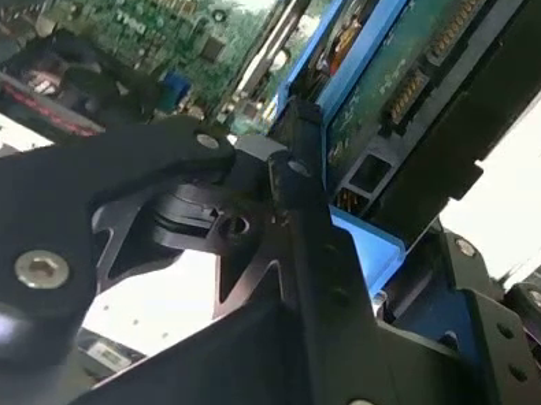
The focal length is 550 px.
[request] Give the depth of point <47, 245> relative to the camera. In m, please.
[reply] Approx. 0.073 m
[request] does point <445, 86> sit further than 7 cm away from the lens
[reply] Yep
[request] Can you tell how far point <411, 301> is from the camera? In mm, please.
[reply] Approx. 122 mm
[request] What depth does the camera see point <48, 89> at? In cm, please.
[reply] Approx. 37.6 cm
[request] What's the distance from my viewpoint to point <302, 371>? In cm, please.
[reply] Approx. 6.8 cm
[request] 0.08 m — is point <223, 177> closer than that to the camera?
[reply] Nope
